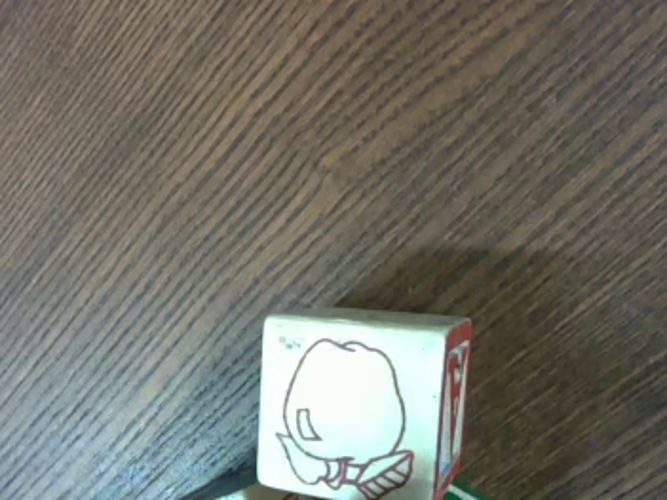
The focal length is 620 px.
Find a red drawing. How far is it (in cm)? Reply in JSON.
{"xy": [343, 409], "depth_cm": 9.7}
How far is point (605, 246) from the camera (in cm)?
11.1
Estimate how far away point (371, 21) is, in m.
0.122
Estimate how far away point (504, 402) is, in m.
0.119
